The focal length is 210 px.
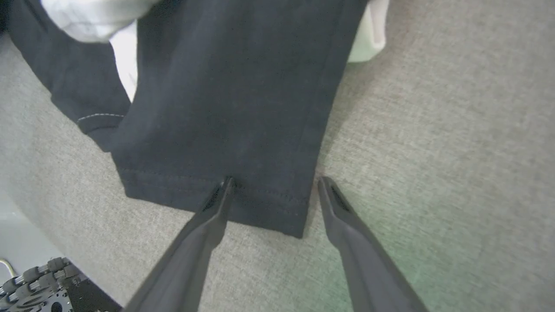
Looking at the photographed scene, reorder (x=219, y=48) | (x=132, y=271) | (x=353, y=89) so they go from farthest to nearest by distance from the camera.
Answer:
(x=132, y=271), (x=353, y=89), (x=219, y=48)

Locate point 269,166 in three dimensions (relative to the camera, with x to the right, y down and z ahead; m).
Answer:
(-0.003, 0.005, 0.101)

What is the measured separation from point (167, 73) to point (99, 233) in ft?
0.38

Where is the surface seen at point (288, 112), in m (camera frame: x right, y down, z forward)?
(0.006, -0.018, 0.093)

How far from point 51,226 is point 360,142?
216 mm

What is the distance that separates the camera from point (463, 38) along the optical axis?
102 mm

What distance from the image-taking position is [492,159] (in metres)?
0.09

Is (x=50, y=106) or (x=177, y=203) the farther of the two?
(x=50, y=106)

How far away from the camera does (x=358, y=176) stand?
100mm

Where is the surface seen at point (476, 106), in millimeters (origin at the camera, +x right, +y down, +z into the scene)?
(93, -22, 96)

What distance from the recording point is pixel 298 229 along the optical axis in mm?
101

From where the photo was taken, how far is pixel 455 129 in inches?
3.76

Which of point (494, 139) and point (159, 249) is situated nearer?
point (494, 139)

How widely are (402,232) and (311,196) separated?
4.3cm

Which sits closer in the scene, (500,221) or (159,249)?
(500,221)

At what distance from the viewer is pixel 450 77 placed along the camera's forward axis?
0.10 m

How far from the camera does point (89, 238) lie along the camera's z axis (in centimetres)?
13.7

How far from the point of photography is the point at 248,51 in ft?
0.28

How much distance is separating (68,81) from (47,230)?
110mm

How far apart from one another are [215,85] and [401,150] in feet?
0.29

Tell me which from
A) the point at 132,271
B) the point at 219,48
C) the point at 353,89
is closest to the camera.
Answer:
the point at 219,48

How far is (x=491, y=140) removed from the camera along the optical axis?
9.3cm

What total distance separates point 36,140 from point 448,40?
26.9 cm
